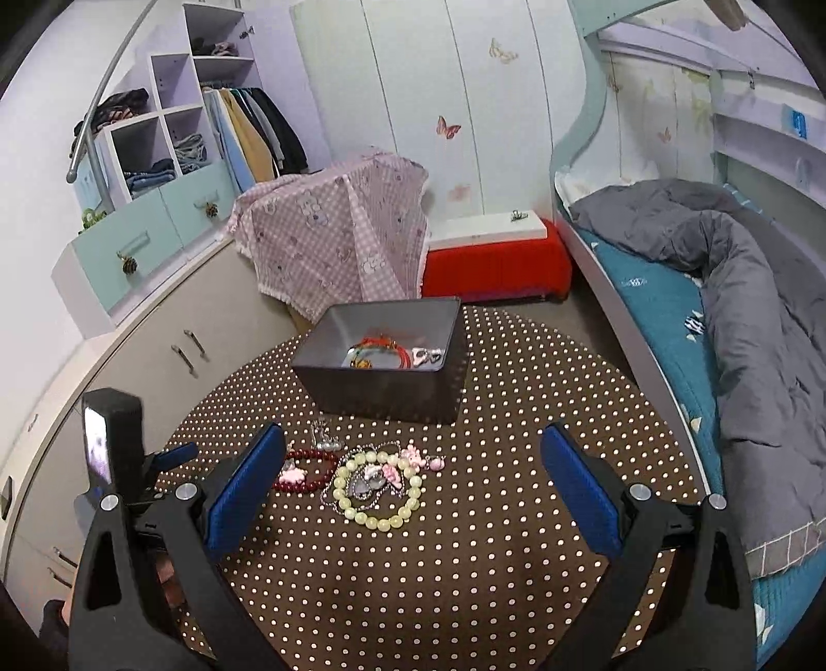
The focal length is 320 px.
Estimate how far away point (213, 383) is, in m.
0.855
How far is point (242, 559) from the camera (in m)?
0.189
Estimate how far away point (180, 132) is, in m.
0.814
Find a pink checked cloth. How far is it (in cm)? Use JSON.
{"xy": [339, 234], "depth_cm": 97.2}
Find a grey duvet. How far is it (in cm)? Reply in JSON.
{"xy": [672, 222], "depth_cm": 78.0}
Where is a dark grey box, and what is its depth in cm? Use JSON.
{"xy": [426, 395], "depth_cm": 24.6}
